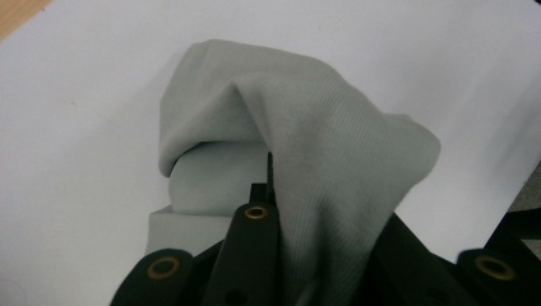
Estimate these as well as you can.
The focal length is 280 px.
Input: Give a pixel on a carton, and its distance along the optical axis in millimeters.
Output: not visible
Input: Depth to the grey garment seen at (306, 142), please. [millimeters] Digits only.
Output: 74
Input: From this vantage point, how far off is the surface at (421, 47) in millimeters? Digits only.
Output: 305
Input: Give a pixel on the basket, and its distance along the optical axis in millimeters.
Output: not visible
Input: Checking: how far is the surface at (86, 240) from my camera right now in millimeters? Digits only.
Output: 246
